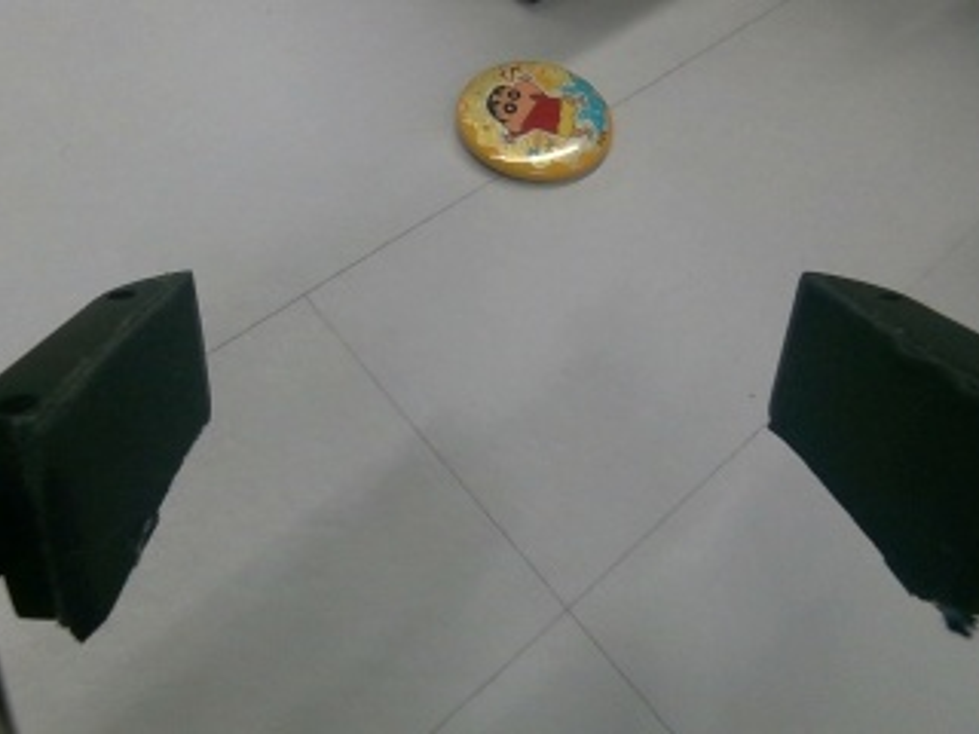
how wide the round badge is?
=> Roughly 1.7 in.
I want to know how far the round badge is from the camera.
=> About 7.1 in from the camera.
